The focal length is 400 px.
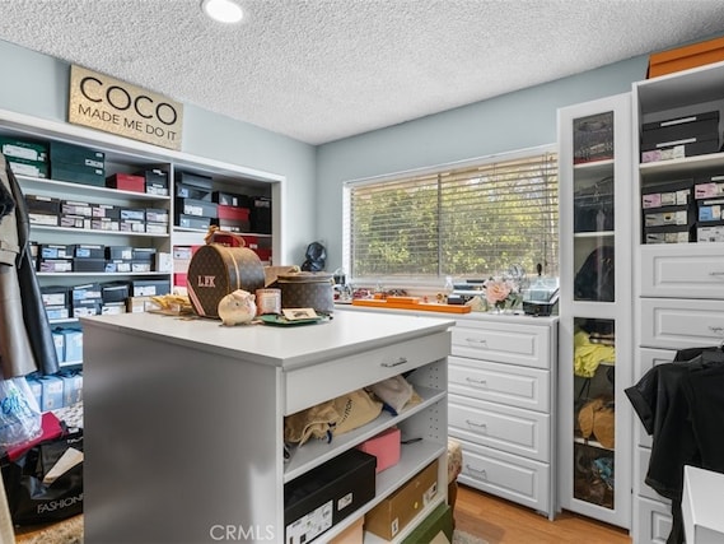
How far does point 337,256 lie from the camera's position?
3.67 m

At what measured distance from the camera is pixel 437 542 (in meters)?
1.25

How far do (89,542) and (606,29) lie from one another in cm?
291

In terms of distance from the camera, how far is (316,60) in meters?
2.22

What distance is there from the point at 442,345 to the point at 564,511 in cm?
146

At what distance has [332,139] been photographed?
3629mm

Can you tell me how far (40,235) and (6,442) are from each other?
3.94ft

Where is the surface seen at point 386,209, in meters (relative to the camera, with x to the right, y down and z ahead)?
(0.21, -0.52, 3.39)

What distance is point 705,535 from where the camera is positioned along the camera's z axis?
3.19ft

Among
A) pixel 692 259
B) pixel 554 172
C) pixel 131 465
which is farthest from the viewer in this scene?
pixel 554 172

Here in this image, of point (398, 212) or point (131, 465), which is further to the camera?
point (398, 212)

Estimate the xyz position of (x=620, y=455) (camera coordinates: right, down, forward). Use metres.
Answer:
(1.20, 0.85, 1.83)

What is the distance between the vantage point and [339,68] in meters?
2.31

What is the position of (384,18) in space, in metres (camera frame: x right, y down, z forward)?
(0.11, -1.15, 1.83)

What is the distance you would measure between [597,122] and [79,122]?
2.80 metres

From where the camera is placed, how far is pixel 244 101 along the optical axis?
111 inches

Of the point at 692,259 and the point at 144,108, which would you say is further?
the point at 144,108

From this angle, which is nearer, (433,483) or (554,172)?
(433,483)

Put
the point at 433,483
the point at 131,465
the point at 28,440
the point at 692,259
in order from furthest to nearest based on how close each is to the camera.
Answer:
the point at 28,440 > the point at 692,259 > the point at 433,483 > the point at 131,465

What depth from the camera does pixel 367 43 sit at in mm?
2047

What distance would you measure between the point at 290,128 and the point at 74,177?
5.10 feet

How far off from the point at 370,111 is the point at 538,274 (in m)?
1.65

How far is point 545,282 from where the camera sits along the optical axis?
7.97ft
